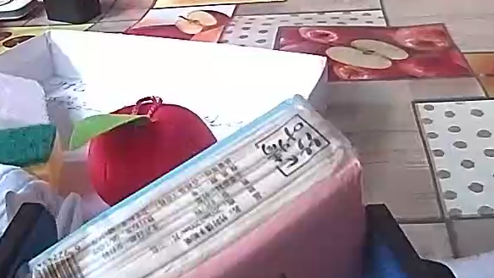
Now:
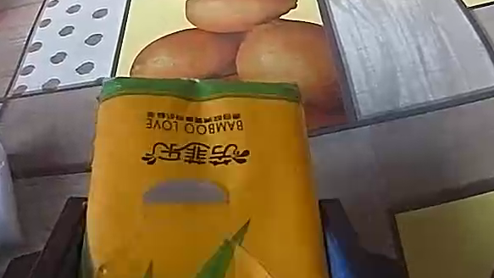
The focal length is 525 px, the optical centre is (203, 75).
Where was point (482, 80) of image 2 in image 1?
out of view
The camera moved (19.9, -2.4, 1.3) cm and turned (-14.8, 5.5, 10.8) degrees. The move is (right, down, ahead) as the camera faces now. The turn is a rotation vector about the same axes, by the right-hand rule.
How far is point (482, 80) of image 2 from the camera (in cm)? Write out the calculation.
Match in image 1: out of view, so can't triangulate
Estimated depth ≈ 17.3 cm
